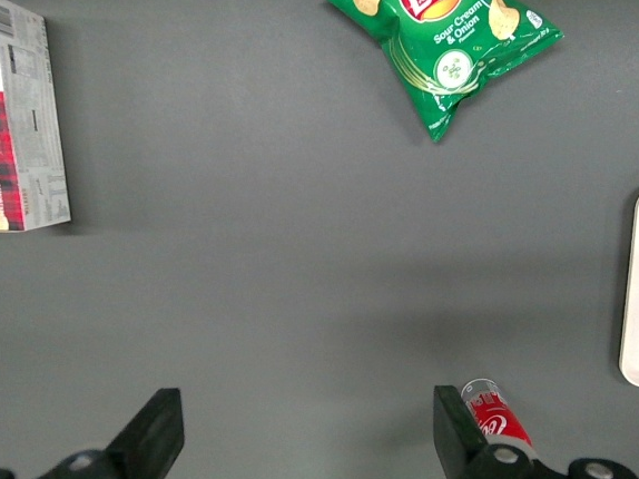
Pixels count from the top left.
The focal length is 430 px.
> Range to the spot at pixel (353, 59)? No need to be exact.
The depth is 49 centimeters.
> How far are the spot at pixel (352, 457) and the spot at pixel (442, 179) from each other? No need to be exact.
40 centimeters
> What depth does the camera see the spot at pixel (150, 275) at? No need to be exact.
It's about 56 centimeters away.
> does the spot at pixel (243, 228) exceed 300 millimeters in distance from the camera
Yes.
